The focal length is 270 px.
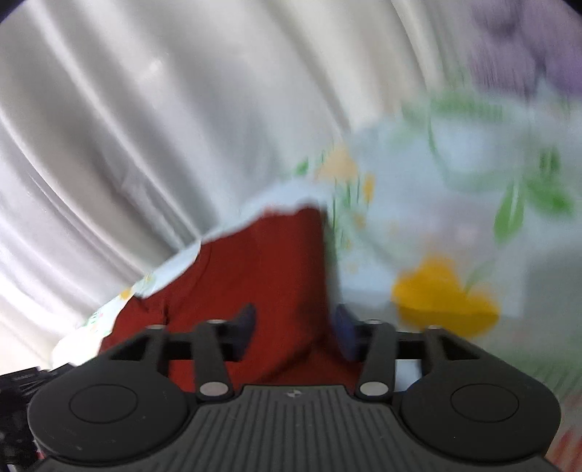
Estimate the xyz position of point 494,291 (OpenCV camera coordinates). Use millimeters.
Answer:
(125, 28, 135)

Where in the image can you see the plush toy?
[524,47]

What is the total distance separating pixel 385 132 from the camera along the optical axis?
298mm

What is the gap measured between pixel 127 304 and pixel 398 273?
0.429 m

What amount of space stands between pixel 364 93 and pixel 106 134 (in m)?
0.422

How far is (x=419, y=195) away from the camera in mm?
221

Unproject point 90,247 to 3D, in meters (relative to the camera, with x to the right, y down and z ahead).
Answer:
(-0.415, 0.001, 0.433)

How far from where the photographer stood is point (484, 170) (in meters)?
0.188

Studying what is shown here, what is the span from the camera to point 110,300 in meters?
0.505

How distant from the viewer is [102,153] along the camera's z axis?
352 millimetres

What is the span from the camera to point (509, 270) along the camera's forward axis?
136 mm

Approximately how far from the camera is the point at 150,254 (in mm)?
463

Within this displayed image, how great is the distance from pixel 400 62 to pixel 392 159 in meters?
0.216

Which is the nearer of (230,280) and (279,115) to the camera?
(230,280)

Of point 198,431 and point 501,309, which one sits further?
point 501,309

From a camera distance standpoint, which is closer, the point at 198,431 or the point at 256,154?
the point at 198,431

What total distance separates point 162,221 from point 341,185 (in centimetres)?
34.1

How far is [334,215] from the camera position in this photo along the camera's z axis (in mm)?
264
